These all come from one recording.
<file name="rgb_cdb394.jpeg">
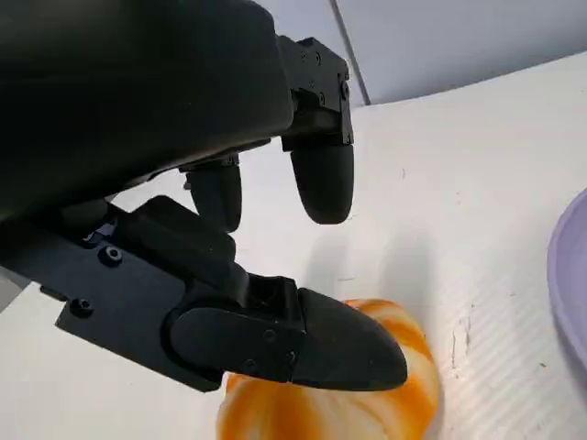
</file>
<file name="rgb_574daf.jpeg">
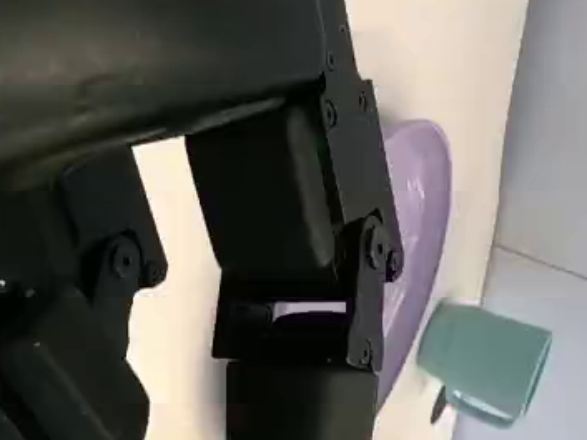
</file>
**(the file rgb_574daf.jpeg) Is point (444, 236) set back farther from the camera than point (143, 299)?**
yes

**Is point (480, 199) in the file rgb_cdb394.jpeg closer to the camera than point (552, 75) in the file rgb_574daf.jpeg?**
yes

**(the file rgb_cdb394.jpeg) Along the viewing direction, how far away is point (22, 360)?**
34.3 cm

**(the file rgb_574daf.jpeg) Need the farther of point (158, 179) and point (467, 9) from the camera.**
point (467, 9)

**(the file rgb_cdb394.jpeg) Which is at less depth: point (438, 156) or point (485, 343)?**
point (485, 343)

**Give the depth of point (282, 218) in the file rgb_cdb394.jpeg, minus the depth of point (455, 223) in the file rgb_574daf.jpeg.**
-18.6 cm

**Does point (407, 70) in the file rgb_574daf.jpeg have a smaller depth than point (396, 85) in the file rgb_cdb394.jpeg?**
yes

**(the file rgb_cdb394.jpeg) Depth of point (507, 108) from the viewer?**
33.0 cm

